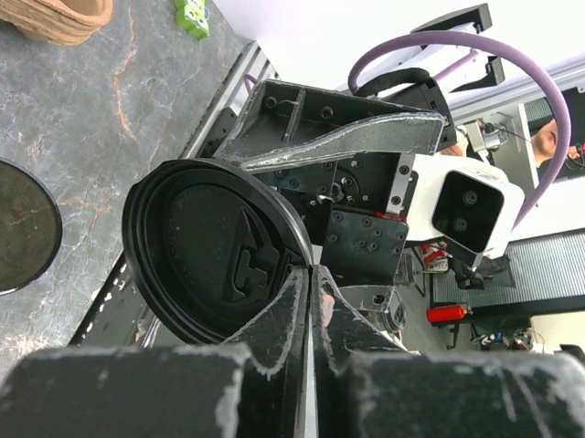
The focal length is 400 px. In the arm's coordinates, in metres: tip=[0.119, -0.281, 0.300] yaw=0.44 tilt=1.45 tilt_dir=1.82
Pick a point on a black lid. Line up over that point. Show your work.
Black lid: at (215, 236)
Where the gripper would land: (243, 284)
Offset right in the image ≈ -0.018 m
Offset up in the image ≈ 0.016 m
Image right, in the arm's axes = (cos(yaw), sin(yaw)) = (cos(0.44), sin(0.44)) = (0.905, 0.426)
Image up, in the arm's axes = (-sin(yaw), cos(yaw)) = (-0.426, 0.905)
Move = offset right × image right + offset up × image up = -0.018 × (0.905, 0.426) + 0.016 × (-0.426, 0.905) = (-0.023, 0.007) m
Target = tip + move = (0.119, -0.281) + (-0.023, 0.007) = (0.096, -0.274) m
Distance to move = √((-0.023)² + 0.007²) = 0.024 m
Lined up already (within 0.02 m)? 0.024 ≥ 0.02, so no
